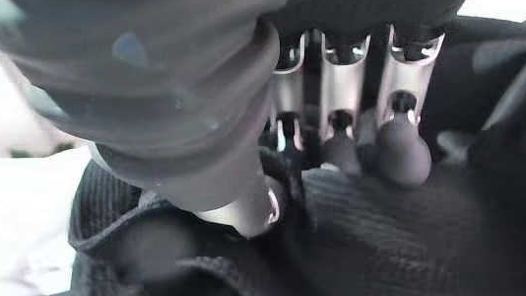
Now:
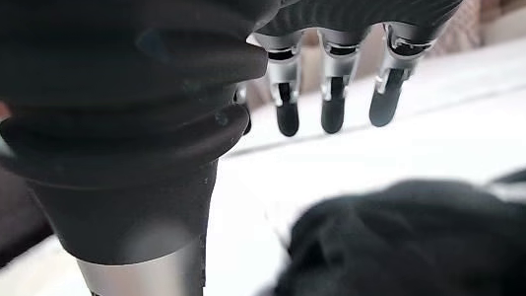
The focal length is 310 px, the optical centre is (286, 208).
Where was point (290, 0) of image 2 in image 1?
on the gripper
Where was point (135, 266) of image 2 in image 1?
moved
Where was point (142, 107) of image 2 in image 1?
on the gripper
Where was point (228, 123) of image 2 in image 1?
on the gripper
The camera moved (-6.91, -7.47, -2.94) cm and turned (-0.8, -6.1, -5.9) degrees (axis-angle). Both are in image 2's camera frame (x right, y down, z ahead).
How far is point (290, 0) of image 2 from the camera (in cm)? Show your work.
Same point in image 1: it moves with the camera, so can't triangulate
Depth by eye ≈ 6.3 cm
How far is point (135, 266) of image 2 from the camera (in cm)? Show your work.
Same point in image 1: it moved, so can't triangulate
Depth by eye ≈ 7.0 cm
